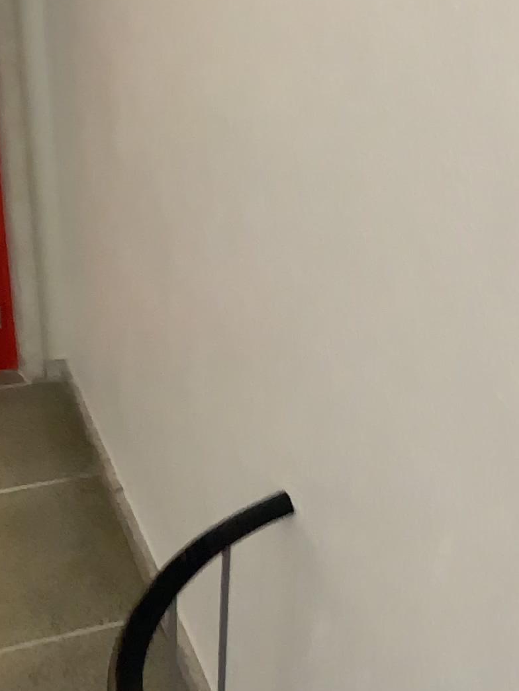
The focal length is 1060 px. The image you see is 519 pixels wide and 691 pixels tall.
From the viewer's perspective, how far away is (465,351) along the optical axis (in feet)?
3.91

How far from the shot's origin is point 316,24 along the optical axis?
1430mm

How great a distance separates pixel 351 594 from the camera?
1.59 m

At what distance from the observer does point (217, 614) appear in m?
2.07

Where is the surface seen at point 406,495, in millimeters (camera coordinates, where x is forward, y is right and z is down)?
(1371, 188, 193)

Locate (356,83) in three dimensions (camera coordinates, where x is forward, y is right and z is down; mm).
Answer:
(1344, 121, -329)

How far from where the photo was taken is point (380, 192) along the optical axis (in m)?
1.32

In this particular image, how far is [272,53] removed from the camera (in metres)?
1.59

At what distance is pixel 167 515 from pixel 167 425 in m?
0.26

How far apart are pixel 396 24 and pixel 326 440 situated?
0.63 metres

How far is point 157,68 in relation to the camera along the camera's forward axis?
7.18 feet

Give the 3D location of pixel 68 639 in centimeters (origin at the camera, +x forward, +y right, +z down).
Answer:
(273, -50, 77)

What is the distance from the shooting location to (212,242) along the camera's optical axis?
199cm

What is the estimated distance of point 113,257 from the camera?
9.31 ft
